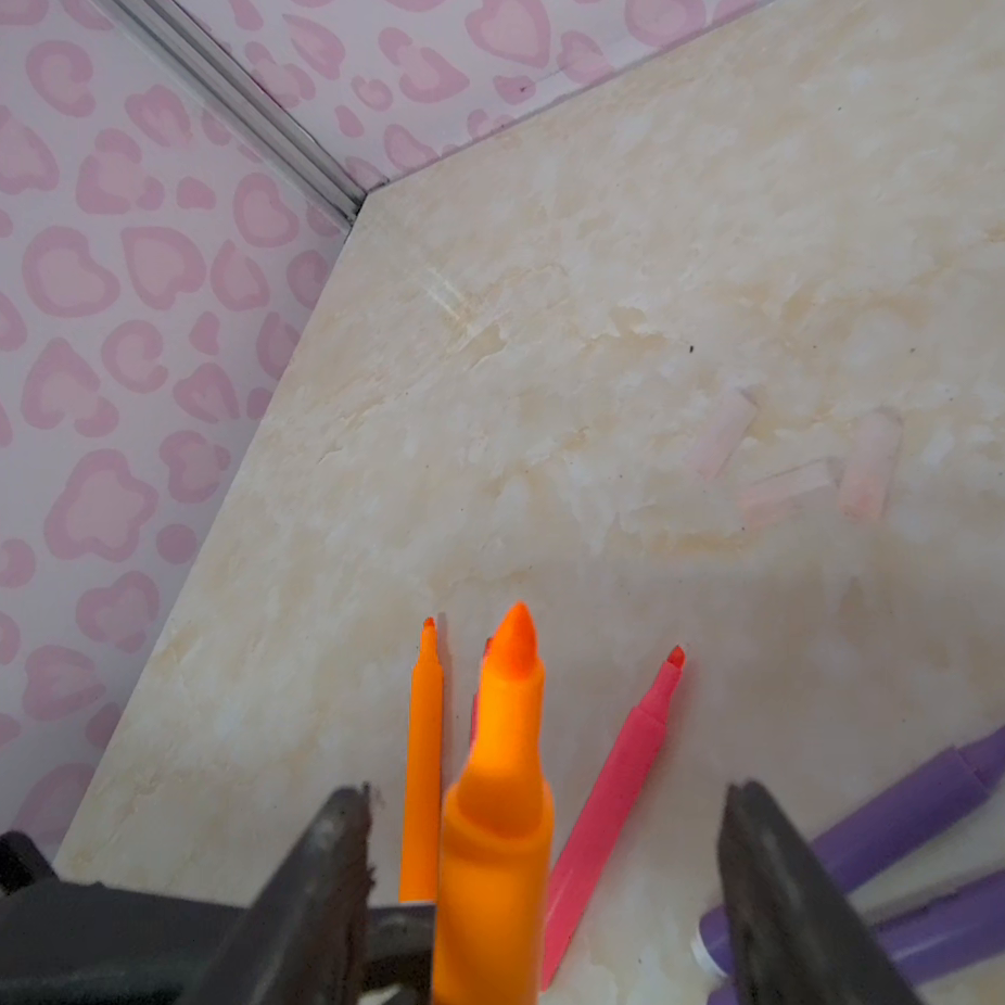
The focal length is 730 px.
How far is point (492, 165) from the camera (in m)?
0.604
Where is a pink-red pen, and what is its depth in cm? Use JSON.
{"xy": [622, 776], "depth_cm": 26.6}
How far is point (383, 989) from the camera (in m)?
0.108
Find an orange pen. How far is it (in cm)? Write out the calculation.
Location: (498, 803)
Opposite edges: (442, 824), (552, 834)
Size in the image = √((552 - 442)² + (834 - 824)²) = 110 px
Actual size ≈ 1.3 cm
Depth = focal length · actual size / size in the image = 730 · 1.3 / 110 = 8.6 cm
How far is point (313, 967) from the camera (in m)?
0.072
